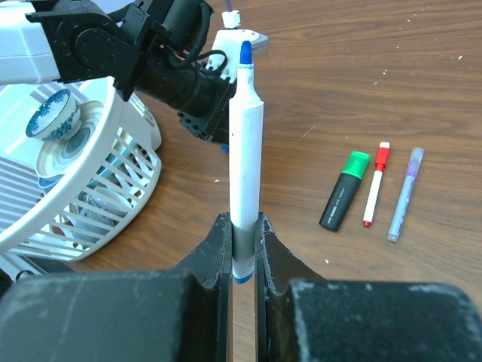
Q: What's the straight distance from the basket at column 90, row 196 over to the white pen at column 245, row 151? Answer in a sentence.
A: The 3D distance between the basket at column 90, row 196 and the white pen at column 245, row 151 comes to 392 mm.
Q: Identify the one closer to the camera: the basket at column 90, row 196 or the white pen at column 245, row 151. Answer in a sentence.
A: The nearer to the camera, of the basket at column 90, row 196 and the white pen at column 245, row 151, is the white pen.
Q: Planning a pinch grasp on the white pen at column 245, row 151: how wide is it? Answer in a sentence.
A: To fit around the white pen at column 245, row 151, the fingers should spread 12 mm.
